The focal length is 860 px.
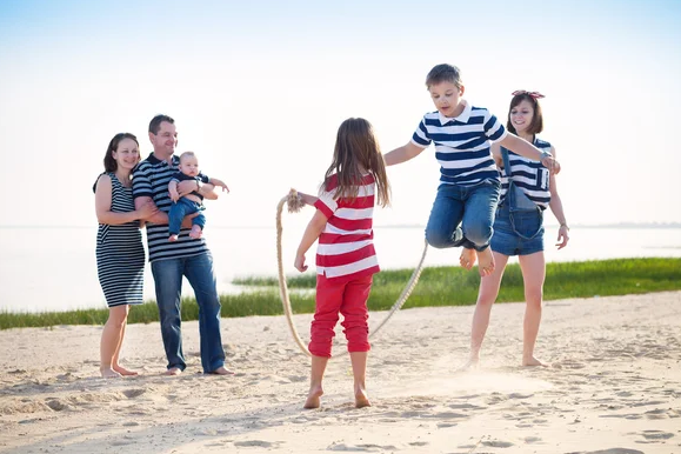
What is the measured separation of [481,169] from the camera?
5744 millimetres

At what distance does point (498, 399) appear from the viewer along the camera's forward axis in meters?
5.46

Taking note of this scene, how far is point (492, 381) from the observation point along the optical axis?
6.19 m

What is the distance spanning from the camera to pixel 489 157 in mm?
5779

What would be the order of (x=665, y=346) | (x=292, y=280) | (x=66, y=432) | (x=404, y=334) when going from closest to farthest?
(x=66, y=432) → (x=665, y=346) → (x=404, y=334) → (x=292, y=280)

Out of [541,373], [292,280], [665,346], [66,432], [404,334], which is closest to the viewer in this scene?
[66,432]

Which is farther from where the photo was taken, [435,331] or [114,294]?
[435,331]

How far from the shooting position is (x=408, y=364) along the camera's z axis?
300 inches

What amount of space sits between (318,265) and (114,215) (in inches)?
83.5

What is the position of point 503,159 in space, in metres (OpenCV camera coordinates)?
(1.25, -0.52, 6.57)

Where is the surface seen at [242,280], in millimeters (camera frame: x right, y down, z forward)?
(-2569, 1408, 22573)

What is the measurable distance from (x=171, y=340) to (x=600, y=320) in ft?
20.6

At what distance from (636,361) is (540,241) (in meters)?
1.46

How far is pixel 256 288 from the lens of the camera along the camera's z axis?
20120mm

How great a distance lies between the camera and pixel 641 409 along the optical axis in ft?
16.2

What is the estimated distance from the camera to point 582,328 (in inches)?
404

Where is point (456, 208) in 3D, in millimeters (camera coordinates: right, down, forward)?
(782, -122, 5767)

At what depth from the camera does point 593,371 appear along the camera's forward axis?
669 centimetres

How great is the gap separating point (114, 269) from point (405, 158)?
2530 millimetres

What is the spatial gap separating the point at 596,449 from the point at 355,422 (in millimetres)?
1409

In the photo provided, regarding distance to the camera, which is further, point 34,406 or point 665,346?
point 665,346

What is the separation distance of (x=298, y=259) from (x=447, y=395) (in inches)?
55.4

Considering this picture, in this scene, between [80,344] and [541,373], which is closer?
[541,373]
